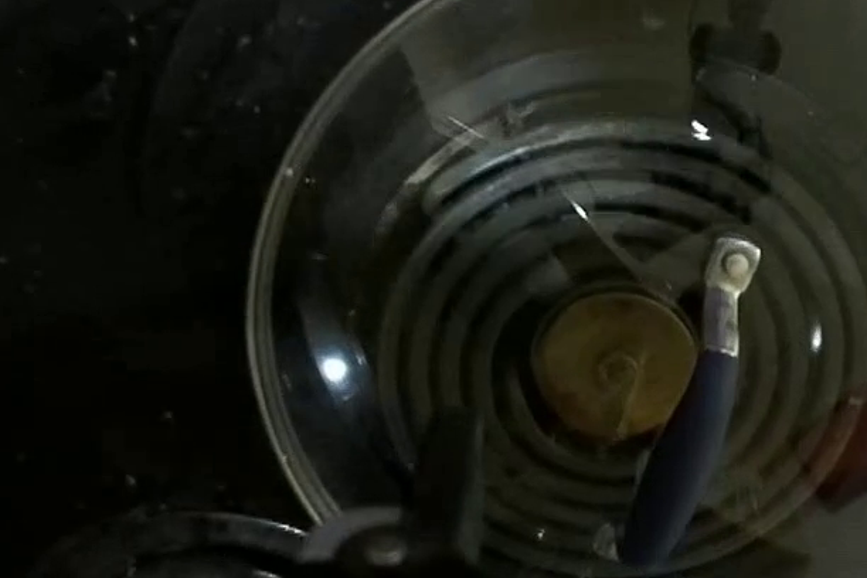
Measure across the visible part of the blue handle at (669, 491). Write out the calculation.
Physical span ≈ 7.2 cm
Opposite edges: (636, 567), (729, 355)
Apparent span = √((729 − 636)² + (567 − 355)²) = 232 px
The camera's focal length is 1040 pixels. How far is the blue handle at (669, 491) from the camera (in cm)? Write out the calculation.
Distance = focal length × physical span ÷ apparent span = 1040 × 7.2 ÷ 232 = 32.3 cm
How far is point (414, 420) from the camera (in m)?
0.40
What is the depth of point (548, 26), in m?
0.34
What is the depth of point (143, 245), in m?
0.38
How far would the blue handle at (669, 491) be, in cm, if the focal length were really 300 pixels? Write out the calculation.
Distance = focal length × physical span ÷ apparent span = 300 × 7.2 ÷ 232 = 9.3 cm
